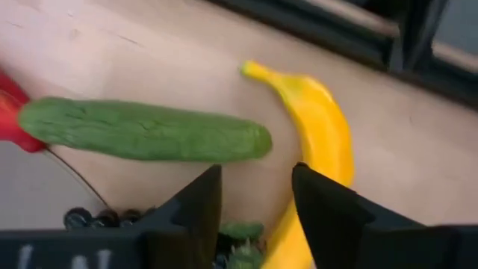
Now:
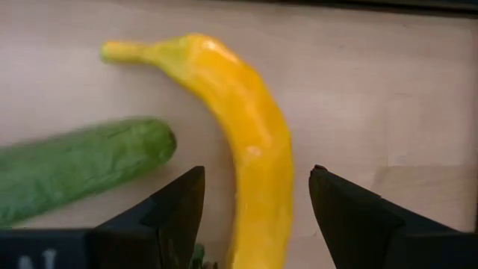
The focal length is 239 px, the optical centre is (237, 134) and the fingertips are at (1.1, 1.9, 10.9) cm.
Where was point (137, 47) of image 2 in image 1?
[268, 72]
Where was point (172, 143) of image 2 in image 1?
[269, 147]
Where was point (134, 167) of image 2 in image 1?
[242, 155]
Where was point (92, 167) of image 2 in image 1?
[216, 144]
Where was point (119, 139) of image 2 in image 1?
[239, 133]
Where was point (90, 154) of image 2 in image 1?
[218, 135]
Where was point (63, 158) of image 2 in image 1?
[200, 131]
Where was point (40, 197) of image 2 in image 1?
[174, 150]
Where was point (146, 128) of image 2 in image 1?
[259, 132]
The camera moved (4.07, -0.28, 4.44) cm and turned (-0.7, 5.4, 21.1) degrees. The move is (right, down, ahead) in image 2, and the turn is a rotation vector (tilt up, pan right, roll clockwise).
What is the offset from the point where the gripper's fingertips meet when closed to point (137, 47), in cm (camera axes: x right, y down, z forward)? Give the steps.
Match in image 1: (268, 72)
Lens distortion: small
With the camera's turn undone = (268, 72) rotated by (0.7, -5.4, -21.1) degrees = (221, 66)
Parallax in x = 221 − 137 = 84 px
Pixels from centre = 221 − 237 = -16 px
Depth = (focal length × move right − pixels from centre × move ahead) ÷ parallax = (239 × 4.07 − (-16) × 4.44) ÷ 84 = (972.73 − (-71.04)) ÷ 84 = 1043.77 ÷ 84 = 12.4 cm
Right of the camera = (x − centre x) × depth ÷ focal length = (137 − 237) × 12.4 ÷ 239 = -5.2 cm
Down from the camera = (y − centre y) × depth ÷ focal length = (47 − 134) × 12.4 ÷ 239 = -4.5 cm
Offset = (right, down, depth) − fingertips = (-5.2, -4.5, 12.4) − (1.1, 1.9, 10.9) = (-6.3, -6.4, 1.5) cm
Between the fingers? no
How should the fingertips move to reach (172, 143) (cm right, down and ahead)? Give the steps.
Match in image 1: (269, 147)
Lens distortion: small
With the camera's turn undone = (269, 147) rotated by (0.7, -5.4, -21.1) degrees = (249, 136)
Parallax in x = 249 − 172 = 77 px
Pixels from centre = 249 − 237 = 12 px
Depth = (focal length × move right − pixels from centre × move ahead) ÷ parallax = (239 × 4.07 − 12 × 4.44) ÷ 77 = (972.73 − 53.28) ÷ 77 = 919.45 ÷ 77 = 11.9 cm
Right of the camera = (x − centre x) × depth ÷ focal length = (172 − 237) × 11.9 ÷ 239 = -3.2 cm
Down from the camera = (y − centre y) × depth ÷ focal length = (143 − 134) × 11.9 ÷ 239 = 0.4 cm
Offset = (right, down, depth) − fingertips = (-3.2, 0.4, 11.9) − (1.1, 1.9, 10.9) = (-4.3, -1.5, 1.0) cm
Between the fingers? maybe
